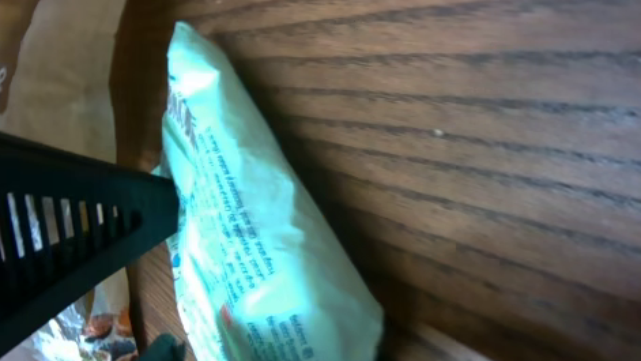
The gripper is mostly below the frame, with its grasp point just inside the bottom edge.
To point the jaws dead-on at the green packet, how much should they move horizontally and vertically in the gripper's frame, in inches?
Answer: 0.0 in to the right, 0.6 in up.
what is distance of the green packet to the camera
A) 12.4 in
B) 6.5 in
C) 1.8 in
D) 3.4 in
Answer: D
